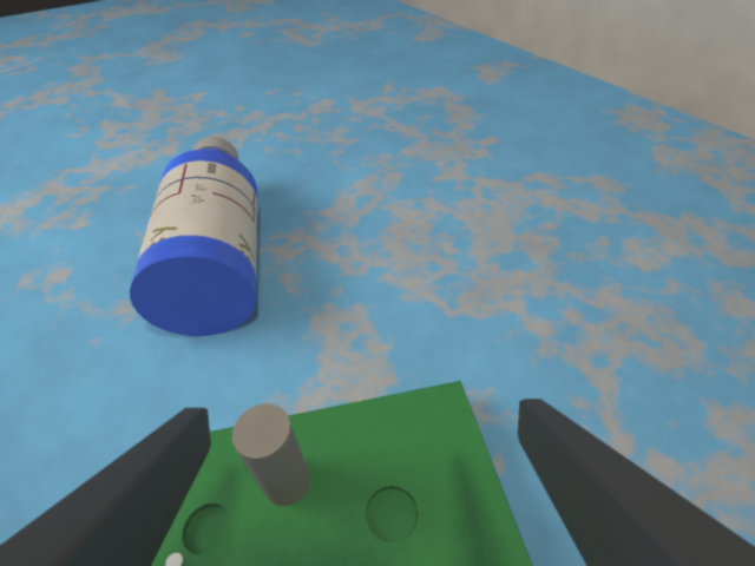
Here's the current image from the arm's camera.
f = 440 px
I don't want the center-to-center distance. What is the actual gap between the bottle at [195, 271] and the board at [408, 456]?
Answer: 6.3 cm
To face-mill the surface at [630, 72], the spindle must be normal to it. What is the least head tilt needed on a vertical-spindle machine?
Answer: 90 deg
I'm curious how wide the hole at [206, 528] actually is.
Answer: 1.6 cm
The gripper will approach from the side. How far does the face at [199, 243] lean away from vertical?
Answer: 70 deg
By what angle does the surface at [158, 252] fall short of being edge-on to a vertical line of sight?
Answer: 73 deg
